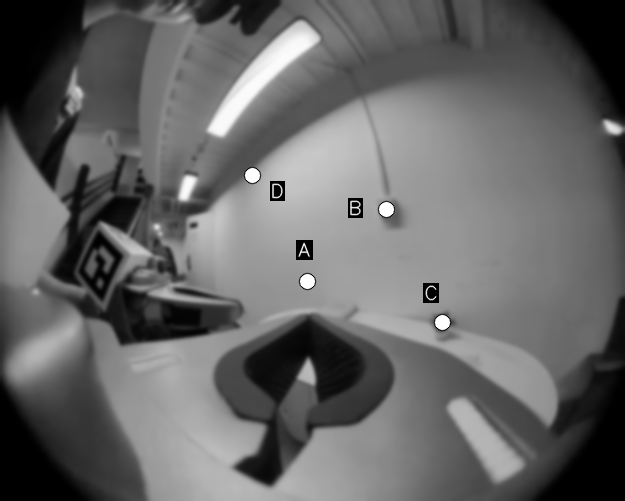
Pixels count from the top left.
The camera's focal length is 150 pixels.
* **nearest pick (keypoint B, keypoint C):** keypoint C
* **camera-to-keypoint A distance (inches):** 43
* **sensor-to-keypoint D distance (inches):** 65
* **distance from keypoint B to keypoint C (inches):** 22
